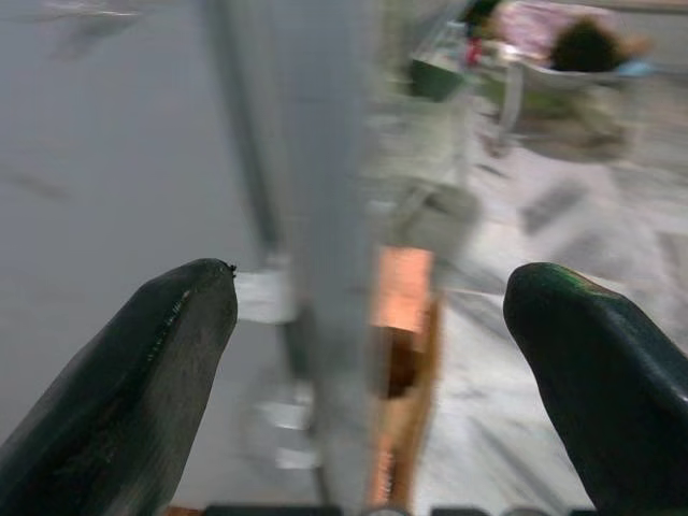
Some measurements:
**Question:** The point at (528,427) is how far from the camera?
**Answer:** 33.0 inches

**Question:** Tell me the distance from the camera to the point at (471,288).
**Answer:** 42.2 inches

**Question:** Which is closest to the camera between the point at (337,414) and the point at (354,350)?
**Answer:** the point at (354,350)

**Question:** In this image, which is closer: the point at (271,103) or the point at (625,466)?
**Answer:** the point at (625,466)

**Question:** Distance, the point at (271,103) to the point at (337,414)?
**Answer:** 8.3 inches

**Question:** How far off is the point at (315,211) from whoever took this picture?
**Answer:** 6.2 inches

